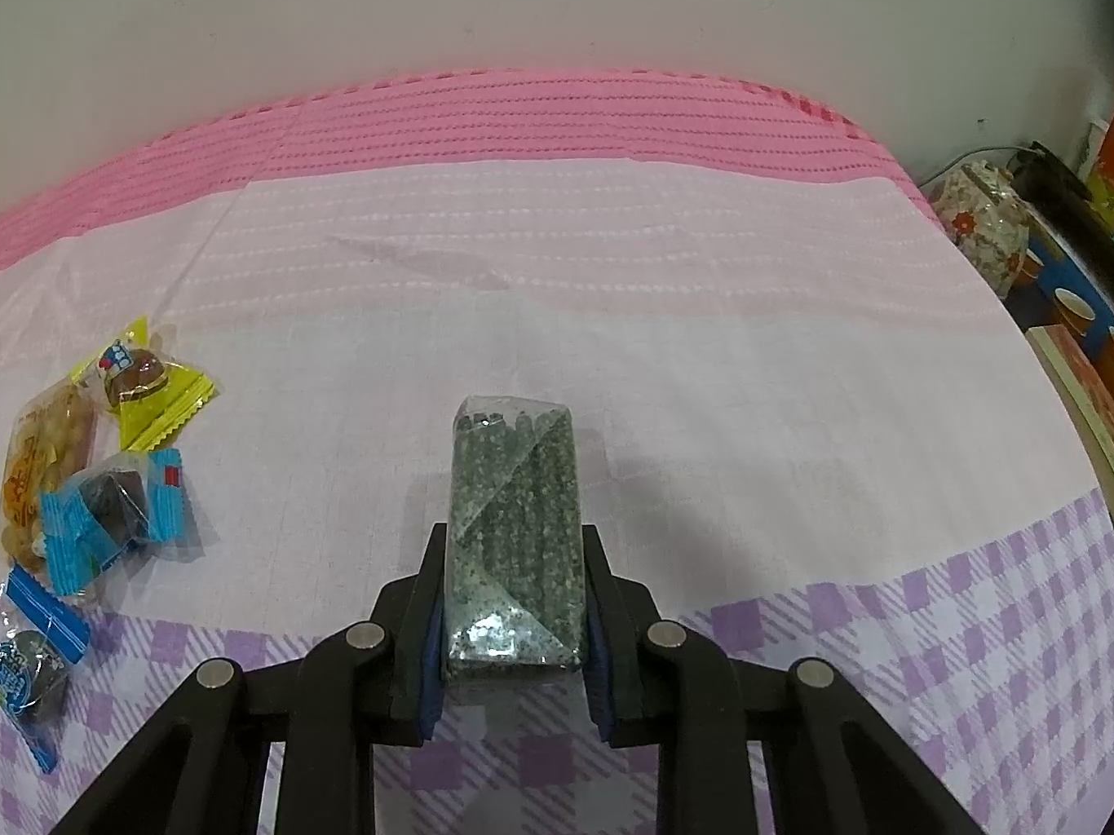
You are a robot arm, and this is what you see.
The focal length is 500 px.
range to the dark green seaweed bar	10 centimetres
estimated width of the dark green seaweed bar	3 centimetres
